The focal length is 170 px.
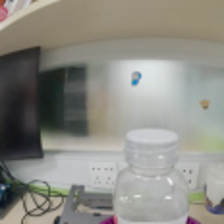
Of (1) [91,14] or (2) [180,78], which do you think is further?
(2) [180,78]

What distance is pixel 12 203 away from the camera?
42.8 cm

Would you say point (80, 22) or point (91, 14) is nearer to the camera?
point (91, 14)

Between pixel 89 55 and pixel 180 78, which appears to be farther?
pixel 89 55

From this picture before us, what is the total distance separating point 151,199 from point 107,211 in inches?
14.95

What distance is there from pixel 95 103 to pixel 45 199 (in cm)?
35.1

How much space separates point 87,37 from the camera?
412 mm

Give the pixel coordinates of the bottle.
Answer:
(151, 201)

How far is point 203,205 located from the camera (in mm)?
379

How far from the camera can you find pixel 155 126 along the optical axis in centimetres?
45.0

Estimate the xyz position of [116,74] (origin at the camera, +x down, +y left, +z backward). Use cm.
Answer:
(-10.4, -1.0, -45.8)

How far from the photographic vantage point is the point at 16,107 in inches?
16.87

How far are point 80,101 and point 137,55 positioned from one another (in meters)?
0.205

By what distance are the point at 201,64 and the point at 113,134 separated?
316mm

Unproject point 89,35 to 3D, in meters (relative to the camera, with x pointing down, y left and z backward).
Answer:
(-0.197, 0.065, -0.400)

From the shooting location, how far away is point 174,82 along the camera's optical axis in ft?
1.405

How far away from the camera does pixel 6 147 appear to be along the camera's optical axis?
1.428ft

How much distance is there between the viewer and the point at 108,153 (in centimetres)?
47.4
